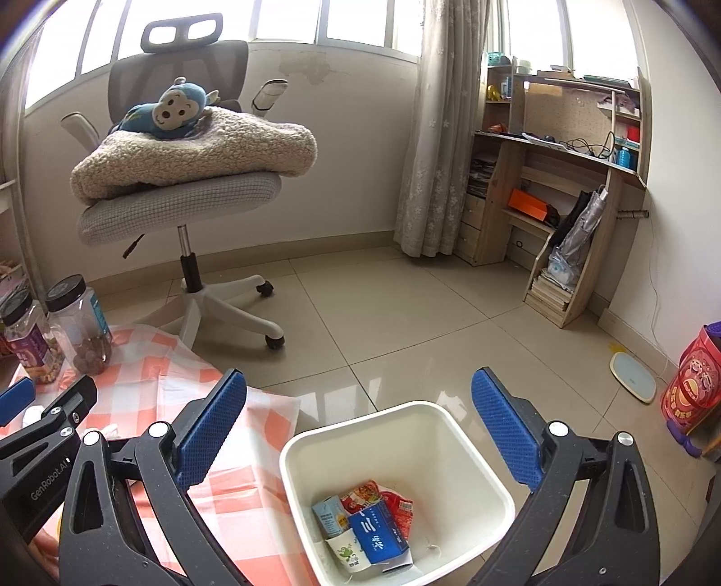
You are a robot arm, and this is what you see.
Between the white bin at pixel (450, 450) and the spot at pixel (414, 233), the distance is 43.3 inches.
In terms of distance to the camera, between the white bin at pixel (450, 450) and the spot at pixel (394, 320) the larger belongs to the spot at pixel (394, 320).
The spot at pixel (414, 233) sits 50.7 inches from the camera.
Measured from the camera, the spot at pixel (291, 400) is 17.2 inches away.
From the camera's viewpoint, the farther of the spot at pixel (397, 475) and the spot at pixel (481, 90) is the spot at pixel (481, 90).
